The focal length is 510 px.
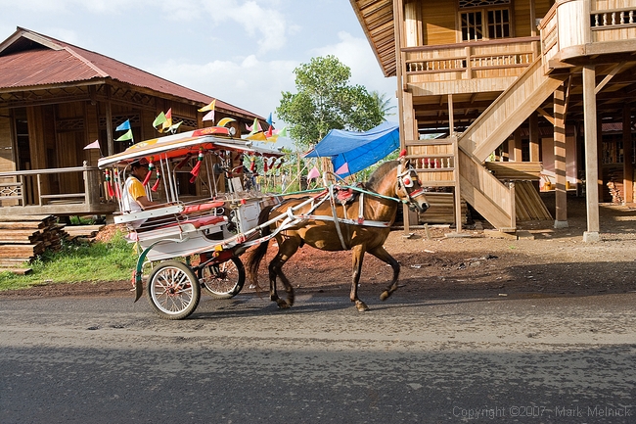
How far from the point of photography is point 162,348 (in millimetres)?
5473

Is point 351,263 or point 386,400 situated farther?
point 351,263

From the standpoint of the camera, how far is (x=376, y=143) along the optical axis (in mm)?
20641

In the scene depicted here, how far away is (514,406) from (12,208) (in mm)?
14150

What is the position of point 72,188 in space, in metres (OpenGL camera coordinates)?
(-8.13, 0.78, -16.77)

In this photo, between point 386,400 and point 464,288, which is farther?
point 464,288

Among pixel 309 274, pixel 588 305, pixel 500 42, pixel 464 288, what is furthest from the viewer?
pixel 500 42

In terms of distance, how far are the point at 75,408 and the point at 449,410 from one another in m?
2.91

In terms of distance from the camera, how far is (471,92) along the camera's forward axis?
1369 centimetres

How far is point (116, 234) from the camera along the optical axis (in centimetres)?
1366

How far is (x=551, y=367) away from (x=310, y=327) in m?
2.66

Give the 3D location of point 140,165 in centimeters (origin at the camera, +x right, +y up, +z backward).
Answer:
(-250, 65, -712)

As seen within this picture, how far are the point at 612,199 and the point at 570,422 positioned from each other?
1927 centimetres

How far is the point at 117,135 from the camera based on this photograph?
54.3ft

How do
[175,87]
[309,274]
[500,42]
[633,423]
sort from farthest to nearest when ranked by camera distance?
1. [175,87]
2. [500,42]
3. [309,274]
4. [633,423]

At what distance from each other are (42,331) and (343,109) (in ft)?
90.9

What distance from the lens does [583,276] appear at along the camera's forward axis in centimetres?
818

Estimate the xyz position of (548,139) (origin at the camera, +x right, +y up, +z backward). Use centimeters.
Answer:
(1098, 345, -2408)

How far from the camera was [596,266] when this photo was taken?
8.77 m

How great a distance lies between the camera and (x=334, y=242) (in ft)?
23.2

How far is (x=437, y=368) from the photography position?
443cm

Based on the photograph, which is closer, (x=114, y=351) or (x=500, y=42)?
(x=114, y=351)

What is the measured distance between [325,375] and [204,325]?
2.46 metres
